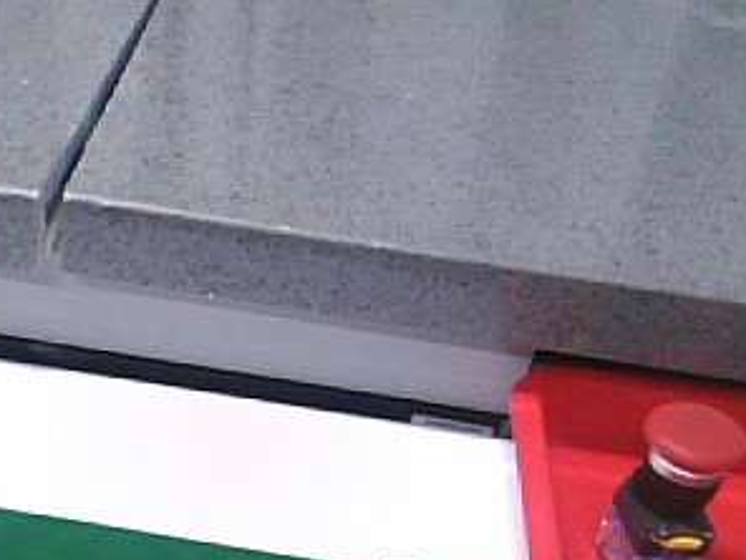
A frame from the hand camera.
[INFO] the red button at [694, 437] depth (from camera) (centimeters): 46
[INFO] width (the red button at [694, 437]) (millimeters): 35
